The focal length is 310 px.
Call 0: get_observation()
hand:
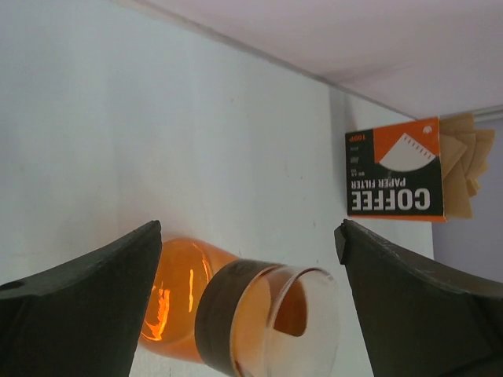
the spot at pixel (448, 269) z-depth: 88 millimeters
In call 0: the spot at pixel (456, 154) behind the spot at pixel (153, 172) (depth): 147 millimeters
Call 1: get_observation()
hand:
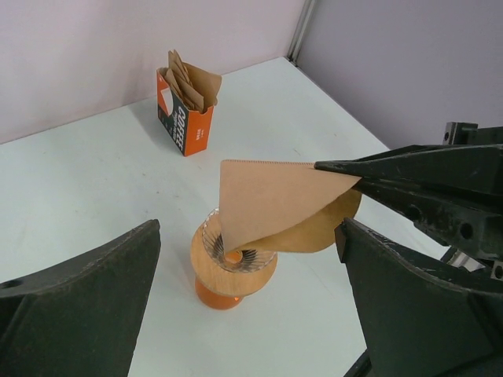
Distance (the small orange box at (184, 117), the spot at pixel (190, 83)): 65 millimeters
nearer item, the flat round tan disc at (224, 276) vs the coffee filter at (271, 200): the coffee filter
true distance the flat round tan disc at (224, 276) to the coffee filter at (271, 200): 234 millimeters
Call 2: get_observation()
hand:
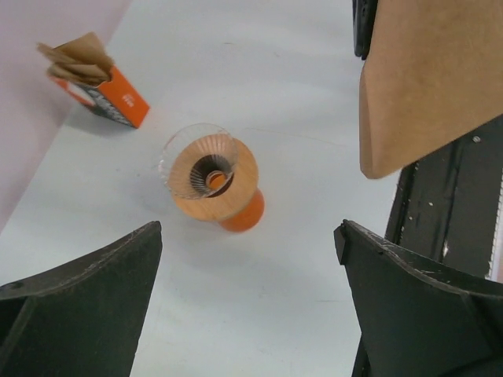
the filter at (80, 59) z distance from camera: 525 millimeters
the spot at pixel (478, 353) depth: 62 millimeters
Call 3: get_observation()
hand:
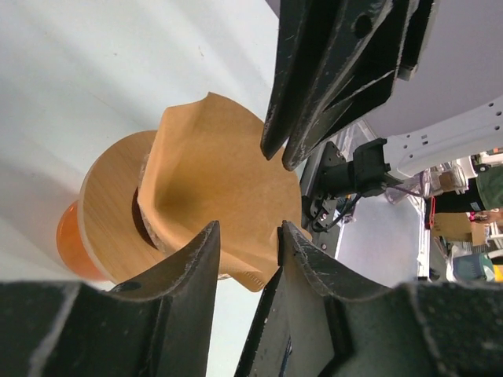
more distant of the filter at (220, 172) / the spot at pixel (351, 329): the filter at (220, 172)
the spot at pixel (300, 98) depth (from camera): 175 millimeters
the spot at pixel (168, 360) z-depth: 67 millimeters
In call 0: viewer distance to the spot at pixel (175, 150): 259 millimeters
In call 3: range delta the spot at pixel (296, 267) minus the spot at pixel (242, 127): -98 millimeters
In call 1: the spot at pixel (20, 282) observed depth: 78 millimeters
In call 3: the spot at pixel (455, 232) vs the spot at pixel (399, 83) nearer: the spot at pixel (399, 83)
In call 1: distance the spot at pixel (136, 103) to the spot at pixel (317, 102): 485 millimeters
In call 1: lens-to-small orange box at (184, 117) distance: 589 millimeters
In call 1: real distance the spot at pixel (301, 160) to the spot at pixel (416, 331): 662 millimeters
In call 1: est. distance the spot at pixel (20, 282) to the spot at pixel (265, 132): 708 millimeters
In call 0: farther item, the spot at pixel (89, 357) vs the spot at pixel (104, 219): the spot at pixel (104, 219)
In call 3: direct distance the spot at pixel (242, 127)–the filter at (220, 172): 37 millimeters
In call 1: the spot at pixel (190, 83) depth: 583 millimeters
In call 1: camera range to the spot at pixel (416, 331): 83 millimeters
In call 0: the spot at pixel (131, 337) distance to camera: 113 millimeters
